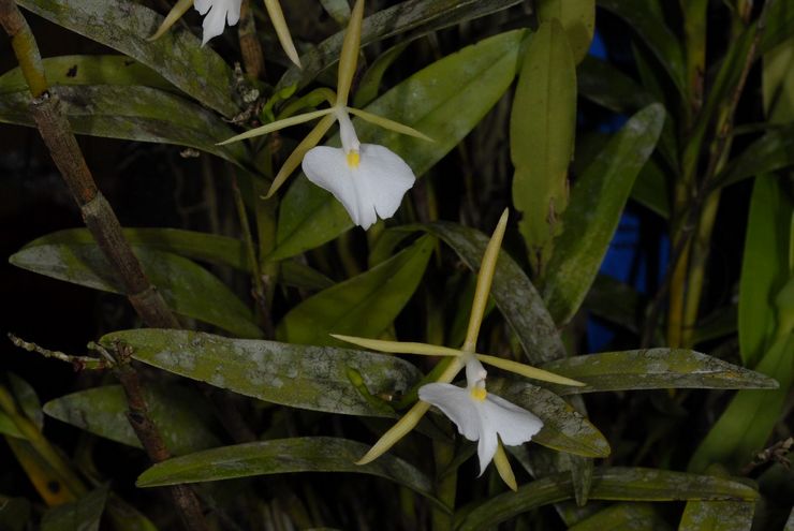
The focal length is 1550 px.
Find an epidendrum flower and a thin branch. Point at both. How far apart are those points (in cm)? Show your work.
Epidendrum flower: at (471, 398), depth ≈ 52.9 cm
Thin branch: at (61, 355), depth ≈ 55.0 cm
Gap in the image plane ≈ 14.5 cm
Depth gap = 55.0 - 52.9 = 2.1 cm
Straight-line distance = √(gap in the image plane² + depth gap²) = √(14.5² + 2.1²) = 14.7 cm
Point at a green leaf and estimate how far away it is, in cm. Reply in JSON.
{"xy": [274, 368], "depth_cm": 59.3}
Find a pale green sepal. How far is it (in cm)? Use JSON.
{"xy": [277, 126], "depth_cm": 55.2}
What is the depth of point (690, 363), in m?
0.58
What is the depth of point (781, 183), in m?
0.80
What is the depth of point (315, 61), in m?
0.63
